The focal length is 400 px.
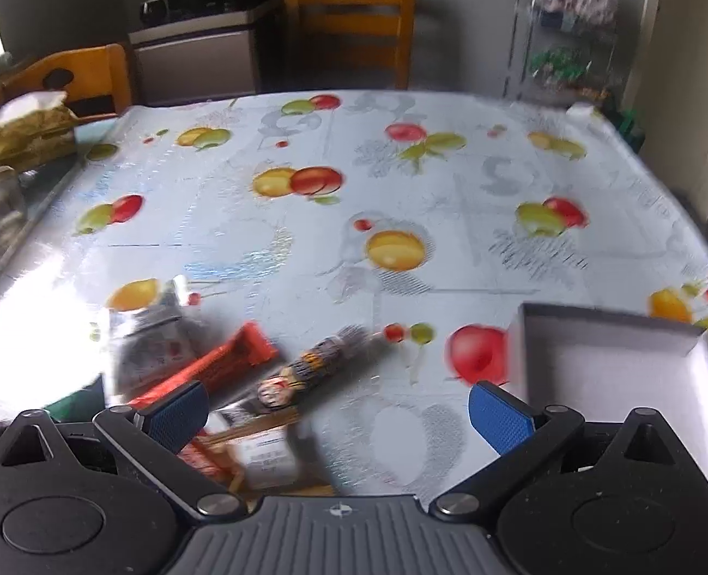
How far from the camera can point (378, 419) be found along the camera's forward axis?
25.7 centimetres

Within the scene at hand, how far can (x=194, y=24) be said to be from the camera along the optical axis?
3.006ft

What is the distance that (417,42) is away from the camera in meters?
1.24

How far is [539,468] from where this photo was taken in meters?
0.07

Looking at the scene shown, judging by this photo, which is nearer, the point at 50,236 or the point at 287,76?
the point at 50,236

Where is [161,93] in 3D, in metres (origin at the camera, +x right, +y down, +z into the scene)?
(-0.599, -0.609, 1.062)

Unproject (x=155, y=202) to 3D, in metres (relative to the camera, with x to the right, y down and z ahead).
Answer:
(-0.230, -0.099, 0.423)

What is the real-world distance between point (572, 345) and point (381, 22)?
1.23 meters

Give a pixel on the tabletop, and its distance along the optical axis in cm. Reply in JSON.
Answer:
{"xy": [386, 174], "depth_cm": 44.0}

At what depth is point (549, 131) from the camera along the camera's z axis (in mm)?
522

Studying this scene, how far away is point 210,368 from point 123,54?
62.4 centimetres

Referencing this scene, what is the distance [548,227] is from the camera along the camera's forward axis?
37.9 centimetres

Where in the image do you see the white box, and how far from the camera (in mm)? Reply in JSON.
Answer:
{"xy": [619, 365], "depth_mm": 266}

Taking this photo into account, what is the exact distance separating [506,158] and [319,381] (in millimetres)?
369

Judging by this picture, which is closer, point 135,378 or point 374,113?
point 135,378

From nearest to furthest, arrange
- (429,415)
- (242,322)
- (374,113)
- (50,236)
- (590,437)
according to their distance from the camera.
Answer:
1. (590,437)
2. (429,415)
3. (242,322)
4. (50,236)
5. (374,113)

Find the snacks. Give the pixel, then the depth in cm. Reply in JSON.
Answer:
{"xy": [234, 365], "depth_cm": 27.1}

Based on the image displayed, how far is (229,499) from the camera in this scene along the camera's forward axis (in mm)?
57

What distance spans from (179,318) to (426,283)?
0.652 ft

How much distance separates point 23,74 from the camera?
0.56 m
